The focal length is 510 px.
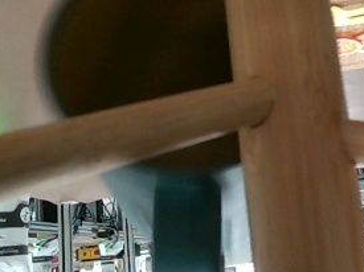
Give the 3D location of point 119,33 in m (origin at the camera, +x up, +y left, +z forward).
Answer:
(0.029, 0.017, 0.148)

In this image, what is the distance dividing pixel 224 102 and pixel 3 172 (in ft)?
0.142

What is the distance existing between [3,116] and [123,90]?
0.770 meters

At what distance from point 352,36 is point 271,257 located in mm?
559

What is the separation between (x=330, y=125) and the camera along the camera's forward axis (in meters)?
0.103

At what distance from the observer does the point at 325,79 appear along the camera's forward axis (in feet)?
0.346

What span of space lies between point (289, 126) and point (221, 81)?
5.2 cm

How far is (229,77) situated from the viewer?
0.496 ft

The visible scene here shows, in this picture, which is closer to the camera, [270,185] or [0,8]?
[270,185]

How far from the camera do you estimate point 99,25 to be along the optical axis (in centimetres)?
14.6

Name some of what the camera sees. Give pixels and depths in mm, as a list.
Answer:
- peg (38, 157): 76 mm

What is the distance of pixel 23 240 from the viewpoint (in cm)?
118.2

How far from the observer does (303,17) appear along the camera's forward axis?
10.8cm

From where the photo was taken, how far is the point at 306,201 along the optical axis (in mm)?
99

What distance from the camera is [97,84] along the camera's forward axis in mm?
143

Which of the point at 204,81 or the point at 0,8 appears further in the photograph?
the point at 0,8

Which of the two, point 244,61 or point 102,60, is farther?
point 102,60

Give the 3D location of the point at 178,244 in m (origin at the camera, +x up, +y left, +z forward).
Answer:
(-0.026, 0.001, 0.125)
